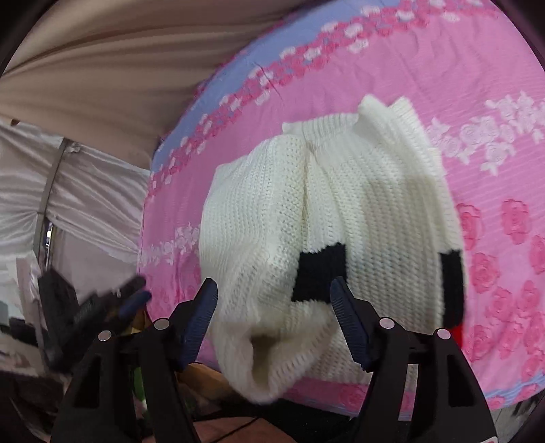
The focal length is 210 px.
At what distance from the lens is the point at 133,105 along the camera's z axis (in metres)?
0.537

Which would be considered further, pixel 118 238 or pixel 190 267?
pixel 118 238

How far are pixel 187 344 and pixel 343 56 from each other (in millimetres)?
379

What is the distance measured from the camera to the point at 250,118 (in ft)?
1.149

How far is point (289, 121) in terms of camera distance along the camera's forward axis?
0.285 m

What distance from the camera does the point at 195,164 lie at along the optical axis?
0.470 m

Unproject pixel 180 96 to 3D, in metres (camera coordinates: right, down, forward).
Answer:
(-0.345, -0.488, 0.604)

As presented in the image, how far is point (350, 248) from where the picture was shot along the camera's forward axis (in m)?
0.171

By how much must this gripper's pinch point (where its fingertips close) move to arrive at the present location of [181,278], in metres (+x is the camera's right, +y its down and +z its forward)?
(-0.211, 0.074, 0.305)

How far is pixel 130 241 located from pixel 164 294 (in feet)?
1.072

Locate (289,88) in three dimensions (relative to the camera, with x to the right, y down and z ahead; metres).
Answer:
(0.026, -0.237, 0.295)

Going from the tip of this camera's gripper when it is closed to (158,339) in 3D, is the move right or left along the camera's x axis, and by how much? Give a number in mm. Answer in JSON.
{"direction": "left", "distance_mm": 44}

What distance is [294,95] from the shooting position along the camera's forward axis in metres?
0.286

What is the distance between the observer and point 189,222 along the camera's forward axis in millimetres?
440

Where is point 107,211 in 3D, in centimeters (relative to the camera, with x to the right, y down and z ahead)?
(-61.9, -6.7, 59.6)

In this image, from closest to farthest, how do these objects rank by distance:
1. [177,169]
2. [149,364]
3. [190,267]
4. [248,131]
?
[149,364] → [248,131] → [190,267] → [177,169]

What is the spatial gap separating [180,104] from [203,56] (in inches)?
9.00

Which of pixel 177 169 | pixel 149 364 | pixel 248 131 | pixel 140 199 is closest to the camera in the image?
pixel 149 364

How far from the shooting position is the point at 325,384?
0.605 ft

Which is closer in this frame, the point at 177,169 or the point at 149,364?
the point at 149,364

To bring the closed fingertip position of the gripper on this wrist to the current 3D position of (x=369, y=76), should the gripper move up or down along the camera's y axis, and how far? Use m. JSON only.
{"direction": "up", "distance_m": 0.237}

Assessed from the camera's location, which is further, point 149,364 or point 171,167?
point 171,167

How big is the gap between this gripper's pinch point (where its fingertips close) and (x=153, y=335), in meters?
0.081

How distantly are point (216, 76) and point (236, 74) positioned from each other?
0.158 meters

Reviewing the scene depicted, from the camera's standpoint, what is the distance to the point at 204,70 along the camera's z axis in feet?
1.754

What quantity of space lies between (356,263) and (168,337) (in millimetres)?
150

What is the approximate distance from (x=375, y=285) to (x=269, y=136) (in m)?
0.262
